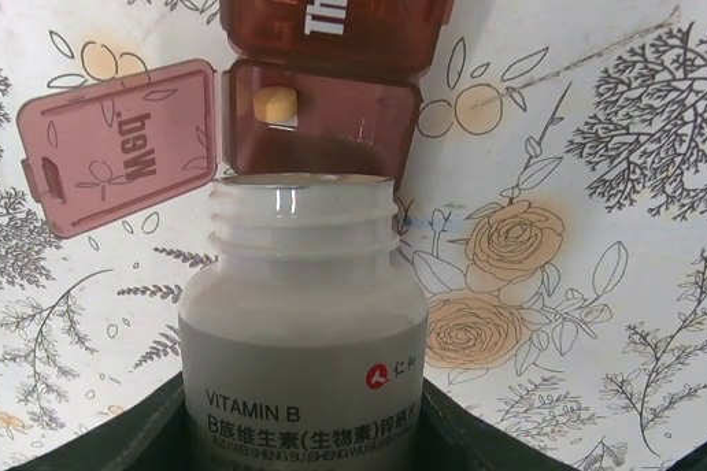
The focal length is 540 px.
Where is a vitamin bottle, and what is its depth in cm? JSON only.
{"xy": [303, 326], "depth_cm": 8.8}
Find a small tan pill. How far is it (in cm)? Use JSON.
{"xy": [276, 104], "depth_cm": 10.8}
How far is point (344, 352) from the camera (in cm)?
8.9
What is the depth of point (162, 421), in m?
0.102
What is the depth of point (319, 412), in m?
0.092
